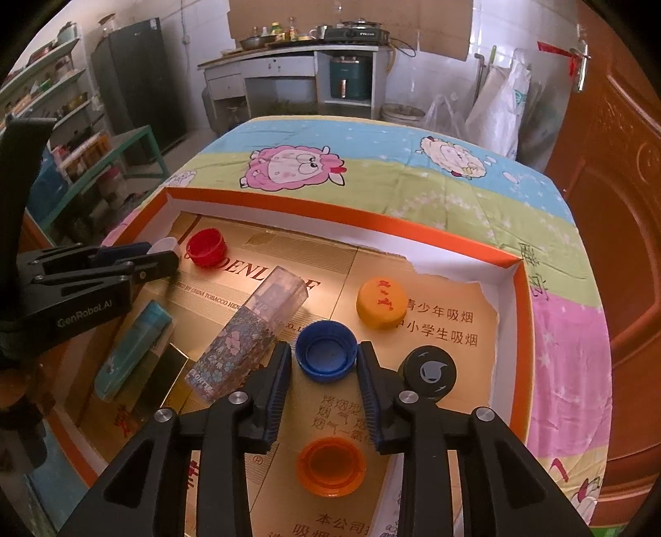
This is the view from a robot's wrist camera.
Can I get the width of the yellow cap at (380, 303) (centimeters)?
about 2.9 centimeters
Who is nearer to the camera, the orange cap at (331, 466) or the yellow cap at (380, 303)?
the orange cap
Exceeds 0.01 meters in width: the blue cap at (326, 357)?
yes
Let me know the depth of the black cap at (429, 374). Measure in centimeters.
about 10.9 centimeters
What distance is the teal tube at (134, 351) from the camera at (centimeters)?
about 12.4 centimeters
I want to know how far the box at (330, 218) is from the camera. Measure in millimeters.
about 165 millimeters
